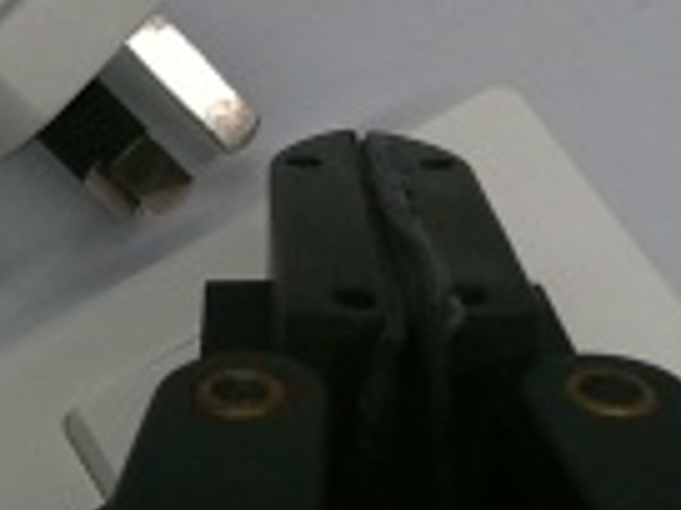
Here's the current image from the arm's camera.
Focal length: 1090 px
1. What depth does the camera see the white plug near 52,37 at? A rough figure will do.
~11 cm
2. Camera-to-point at 327,82 range? A rough figure will do.
~15 cm
3. Tell me how far into the scene the point at 413,132 sits, measured from the camera. A rough figure will do.
~12 cm
4. Could you tell me how far apart the white plug near 52,37 and the point at 242,297 really are? A rough figure will do.
~4 cm
